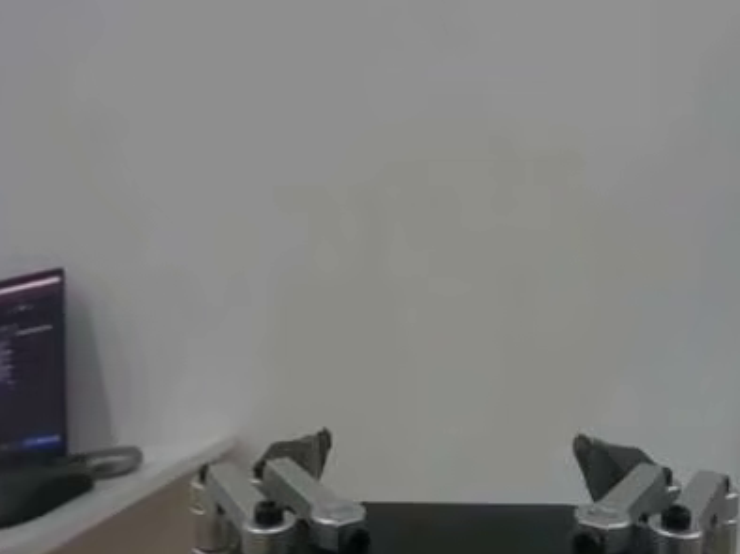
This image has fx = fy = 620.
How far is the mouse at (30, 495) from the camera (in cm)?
54.1
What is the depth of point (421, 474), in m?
0.743
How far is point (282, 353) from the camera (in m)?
0.763
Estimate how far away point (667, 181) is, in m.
0.684
